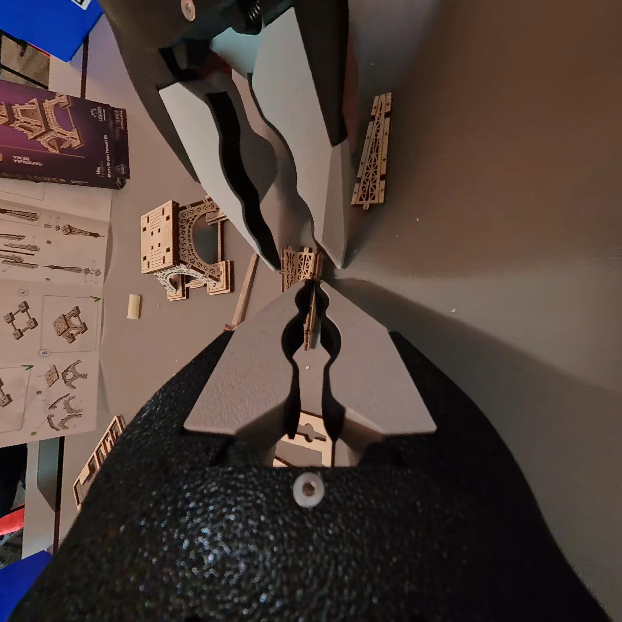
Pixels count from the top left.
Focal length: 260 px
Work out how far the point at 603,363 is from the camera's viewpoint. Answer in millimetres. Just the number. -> 98
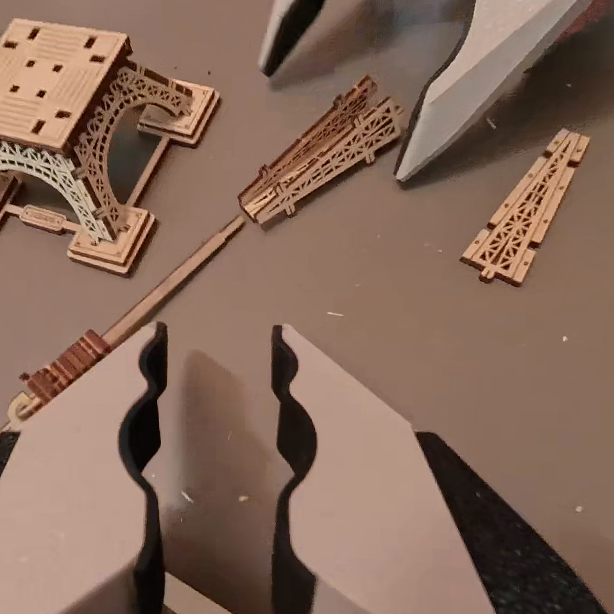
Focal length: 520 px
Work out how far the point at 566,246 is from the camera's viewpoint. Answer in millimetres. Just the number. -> 182
